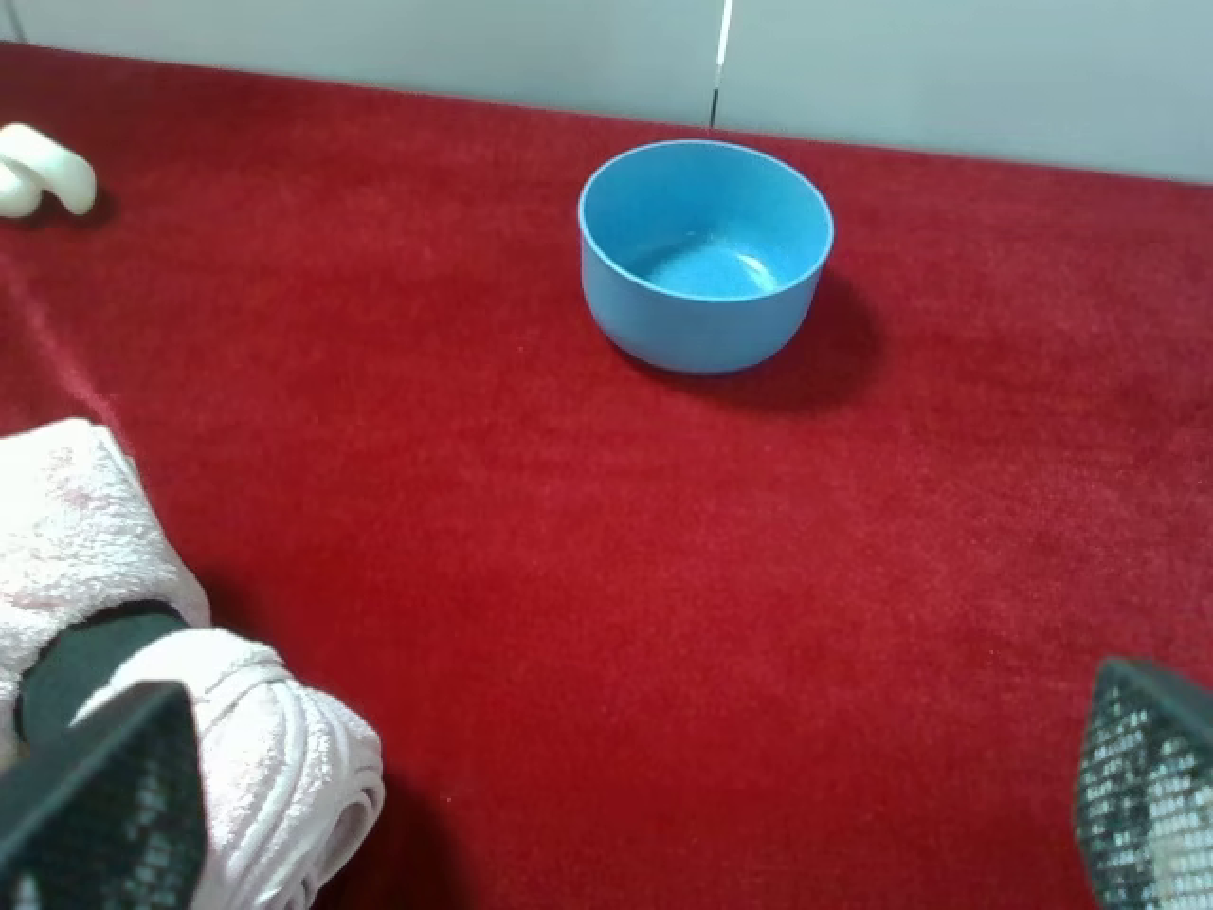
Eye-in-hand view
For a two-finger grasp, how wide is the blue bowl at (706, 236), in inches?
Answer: Just about 4.3 inches.
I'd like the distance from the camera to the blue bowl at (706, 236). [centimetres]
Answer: Roughly 57.8 centimetres.
